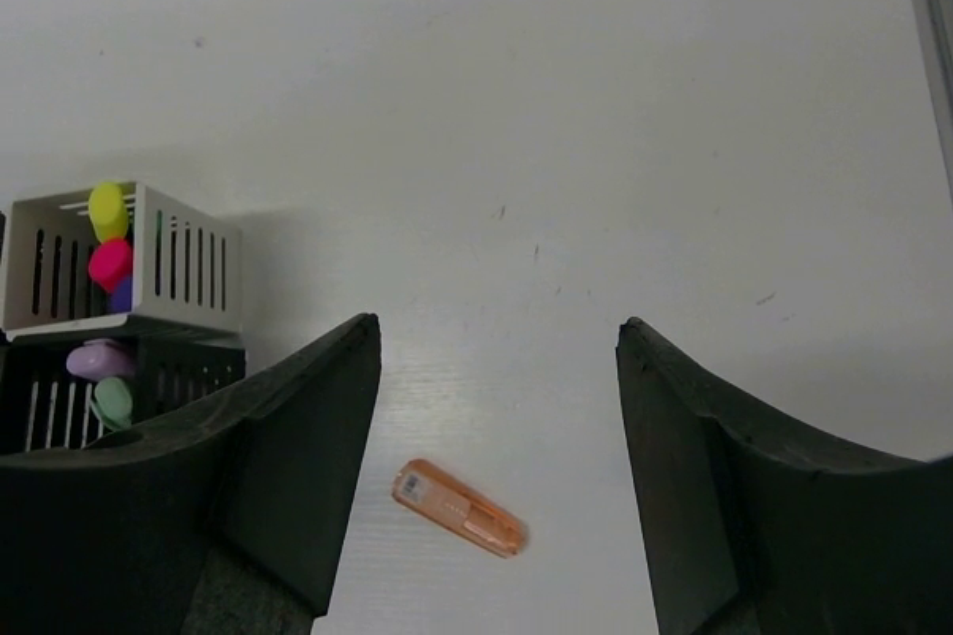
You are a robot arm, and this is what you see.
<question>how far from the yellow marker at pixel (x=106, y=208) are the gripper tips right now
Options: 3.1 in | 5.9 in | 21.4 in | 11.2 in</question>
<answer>11.2 in</answer>
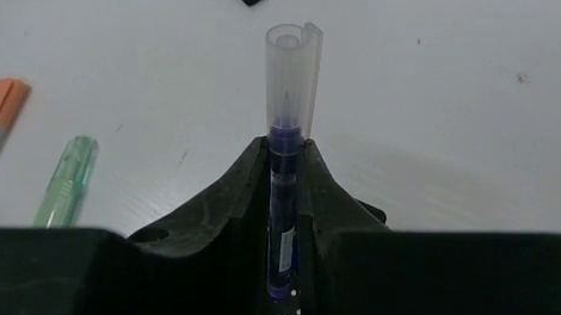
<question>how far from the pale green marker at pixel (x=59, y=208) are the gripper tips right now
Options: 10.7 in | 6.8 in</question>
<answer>10.7 in</answer>
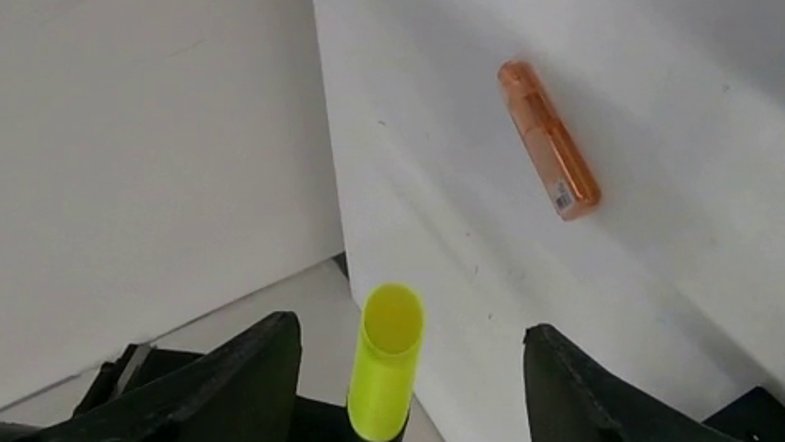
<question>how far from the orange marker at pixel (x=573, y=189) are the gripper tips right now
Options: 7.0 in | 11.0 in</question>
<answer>7.0 in</answer>
